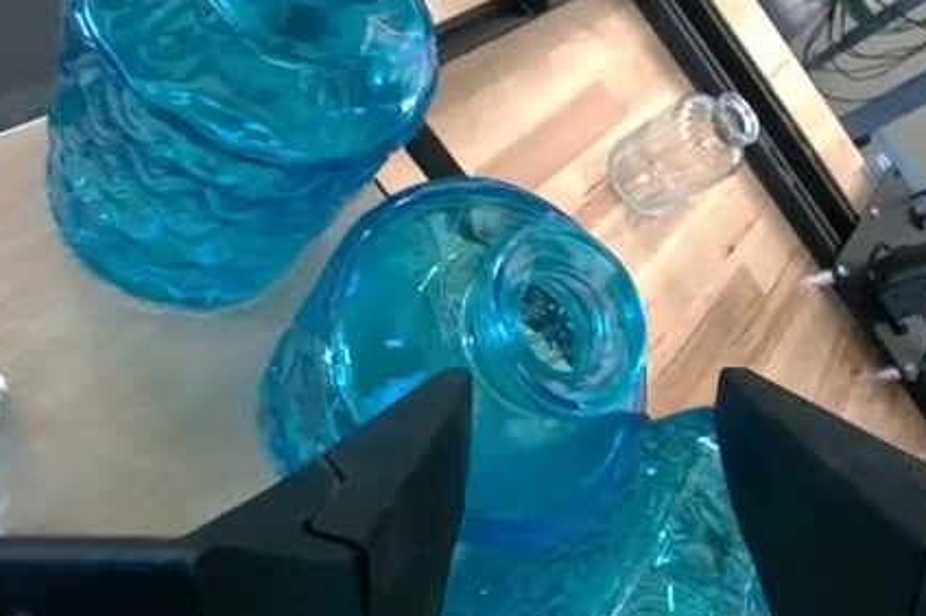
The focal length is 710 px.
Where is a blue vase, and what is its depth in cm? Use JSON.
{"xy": [252, 53], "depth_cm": 11.2}
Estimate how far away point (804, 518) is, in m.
0.079
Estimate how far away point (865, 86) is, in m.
2.619
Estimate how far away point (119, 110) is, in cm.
11.5
